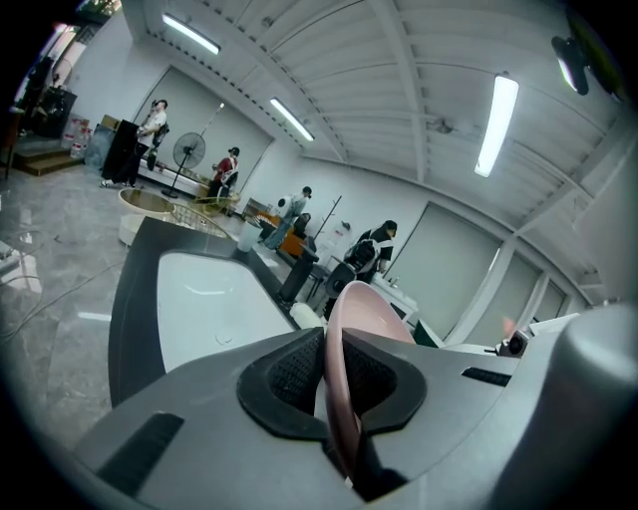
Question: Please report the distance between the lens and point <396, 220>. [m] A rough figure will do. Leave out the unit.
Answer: 2.75

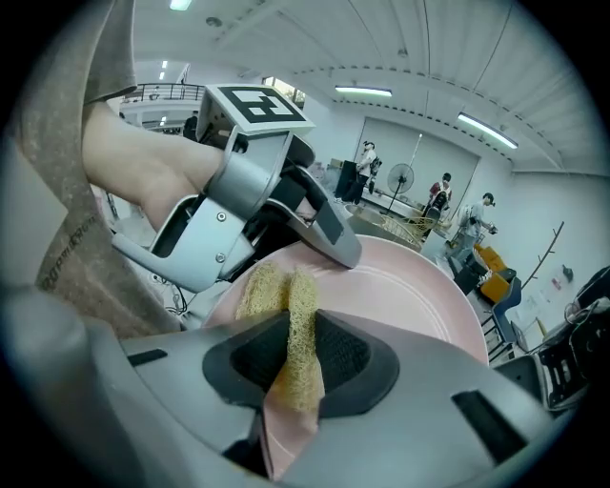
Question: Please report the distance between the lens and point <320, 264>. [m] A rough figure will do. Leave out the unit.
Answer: 0.15

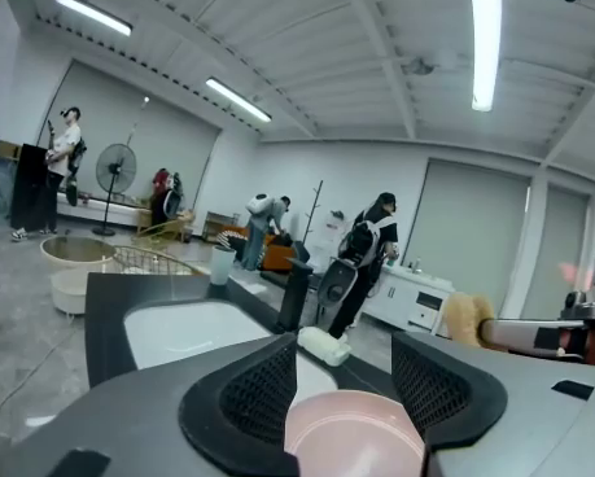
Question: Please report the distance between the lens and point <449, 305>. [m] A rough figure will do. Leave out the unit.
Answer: 0.15

